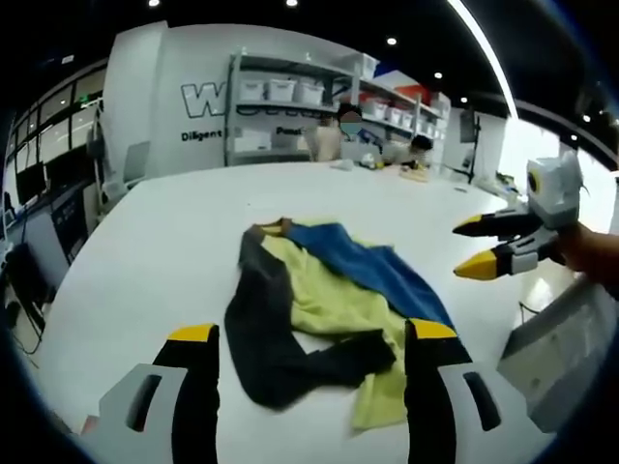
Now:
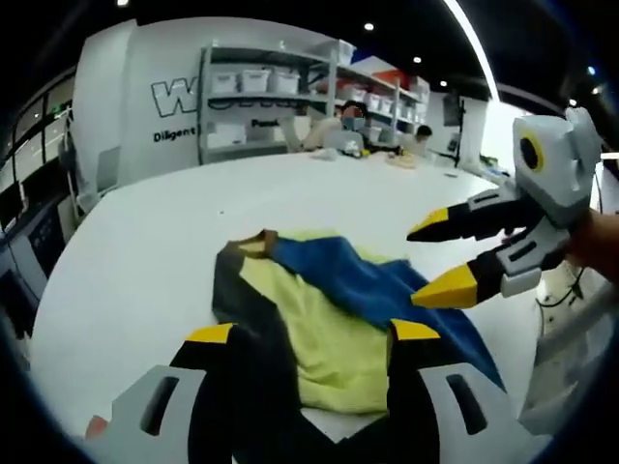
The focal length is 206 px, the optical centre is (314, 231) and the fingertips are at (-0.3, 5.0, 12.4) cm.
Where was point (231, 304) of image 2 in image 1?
[253, 261]
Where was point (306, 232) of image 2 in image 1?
[313, 220]
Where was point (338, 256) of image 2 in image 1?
[335, 237]
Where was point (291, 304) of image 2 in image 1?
[296, 264]
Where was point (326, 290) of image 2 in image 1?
[323, 259]
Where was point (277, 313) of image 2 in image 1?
[285, 268]
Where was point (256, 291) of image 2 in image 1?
[272, 255]
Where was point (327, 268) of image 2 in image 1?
[326, 244]
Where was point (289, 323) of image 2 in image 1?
[293, 275]
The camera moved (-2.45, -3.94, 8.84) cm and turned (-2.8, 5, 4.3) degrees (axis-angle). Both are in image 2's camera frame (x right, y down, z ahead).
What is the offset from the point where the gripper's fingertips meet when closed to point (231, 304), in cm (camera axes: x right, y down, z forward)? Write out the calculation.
Match in image 1: (253, 261)
Lens distortion: too large to triangulate
Depth ~ 19.1 cm
Right of the camera ~ -8.5 cm
Down from the camera ~ 7.5 cm
From the fingertips = (right, down, depth) - fingertips = (-8.5, 7.5, 19.1) - (-0.3, 5.0, 12.4) = (-8.2, 2.5, 6.7) cm
Between the fingers? no
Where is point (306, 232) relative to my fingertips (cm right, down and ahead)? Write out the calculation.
Match in image 1: (313, 220)
Lens distortion: small
With the camera's turn undone = (313, 220) rotated by (2.8, -5, -4.3) degrees = (294, 211)
Shift in y = 211 - 232 = -21 px
Pixels from centre = 211 - 231 = -20 px
Depth = (focal length * move down - pixels from centre * move ahead) / shift = (206 * (-3.94) - (-20) * 8.84) / (-21) = (-811.64 - (-176.8)) / (-21) = -634.84 / (-21) = 30.2 cm
Right of the camera = (x - centre x) * depth / focal length = (306 - 314) * 30.2 / 206 = -1.2 cm
Down from the camera = (y - centre y) * depth / focal length = (232 - 231) * 30.2 / 206 = 0.1 cm
From the fingertips = (right, down, depth) - fingertips = (-1.2, 0.1, 30.2) - (-0.3, 5.0, 12.4) = (-0.9, -4.9, 17.8) cm
Between the fingers? no
